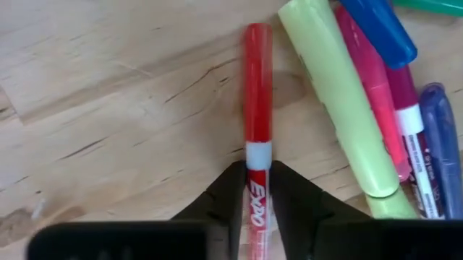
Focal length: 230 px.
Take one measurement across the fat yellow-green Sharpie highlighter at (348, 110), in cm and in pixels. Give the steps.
Real size ≈ 1.3 cm
Endpoints: (331, 118), (367, 102)
Apparent size = √((367 - 331)² + (118 - 102)²) = 39 px
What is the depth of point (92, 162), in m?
0.085
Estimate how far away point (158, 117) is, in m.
0.083
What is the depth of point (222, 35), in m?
0.078
